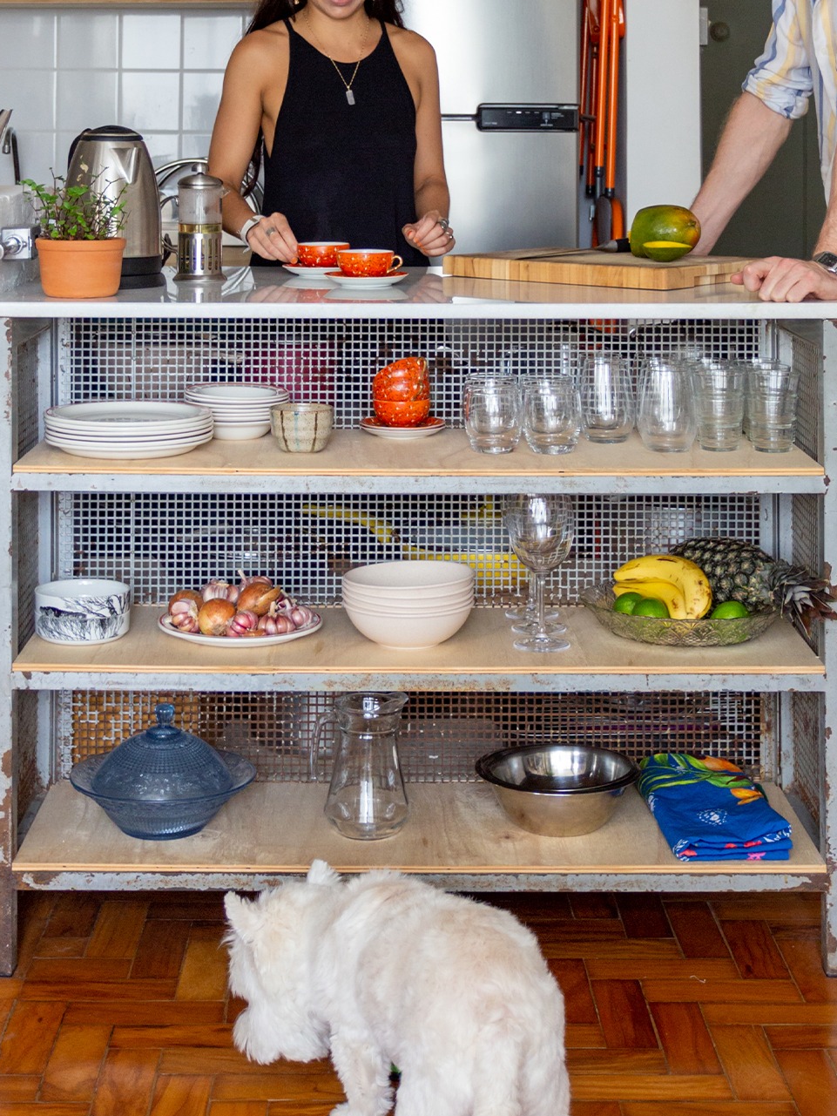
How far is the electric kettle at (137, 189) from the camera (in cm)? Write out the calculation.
Edge pixels: (103, 125), (126, 286)
Real size ≈ 26.8 cm
Size in pixels = sqrt((126 - 103)^2 + (286 - 125)^2) = 163 px
Focal length ≈ 1790 px
Distance = focal length * real size / size in pixels = 1790 * 26.8 / 163 = 294.3 cm
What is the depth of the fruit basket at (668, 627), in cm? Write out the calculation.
Edge pixels: (580, 599), (769, 626)
Real size ≈ 28.5 cm
Size in pixels = sqrt((769 - 580)^2 + (626 - 599)^2) = 191 px
Distance = focal length * real size / size in pixels = 1790 * 28.5 / 191 = 267.1 cm
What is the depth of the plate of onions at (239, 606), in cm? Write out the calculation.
Edge pixels: (162, 629), (319, 614)
Real size ≈ 24.1 cm
Size in pixels = sqrt((319 - 162)^2 + (629 - 614)^2) = 158 px
Distance = focal length * real size / size in pixels = 1790 * 24.1 / 158 = 273.0 cm
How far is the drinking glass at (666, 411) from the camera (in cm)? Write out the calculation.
Edge pixels: (666, 357), (666, 454)
Real size ≈ 14.5 cm
Size in pixels = 454 - 357 = 97 px
Distance = focal length * real size / size in pixels = 1790 * 14.5 / 97 = 267.6 cm
